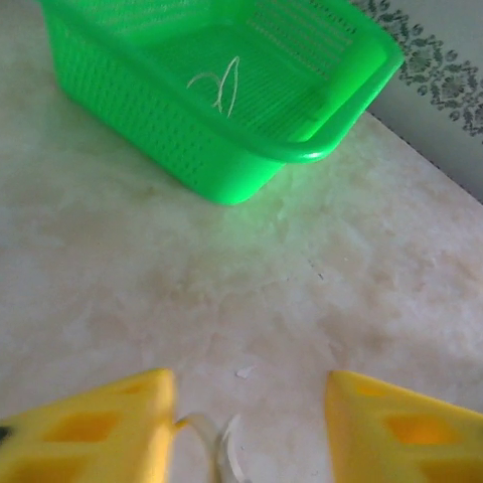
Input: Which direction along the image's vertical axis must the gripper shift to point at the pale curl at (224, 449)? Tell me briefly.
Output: Down.
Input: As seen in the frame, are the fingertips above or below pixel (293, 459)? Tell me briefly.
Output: The fingertips appear above pixel (293, 459) in the frame.
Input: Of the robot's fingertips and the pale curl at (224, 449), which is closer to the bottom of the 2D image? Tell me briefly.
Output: The pale curl at (224, 449) is closer to the bottom edge than the robot's fingertips.
